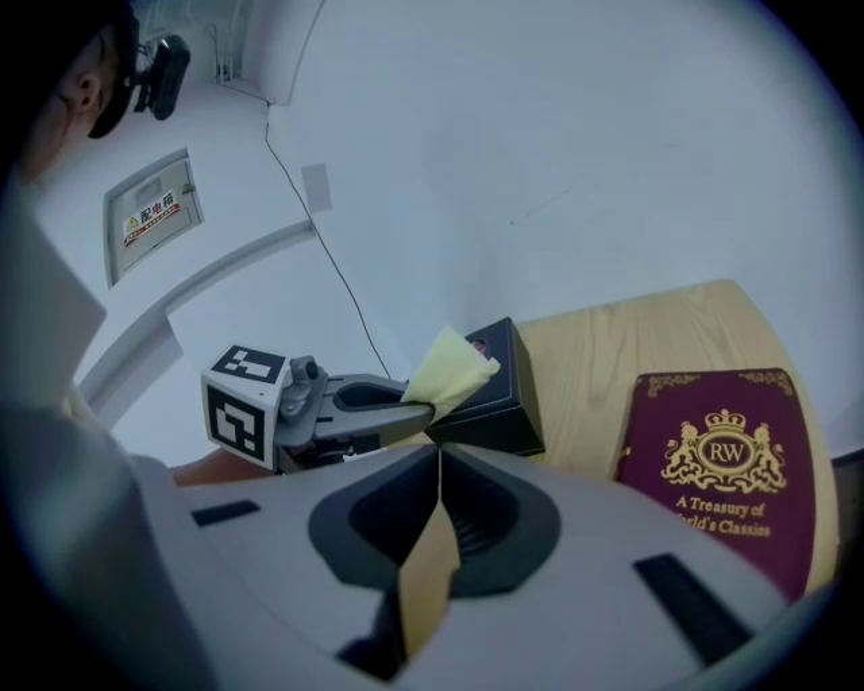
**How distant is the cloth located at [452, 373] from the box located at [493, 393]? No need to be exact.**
0.06 m

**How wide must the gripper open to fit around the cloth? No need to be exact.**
0.06 m

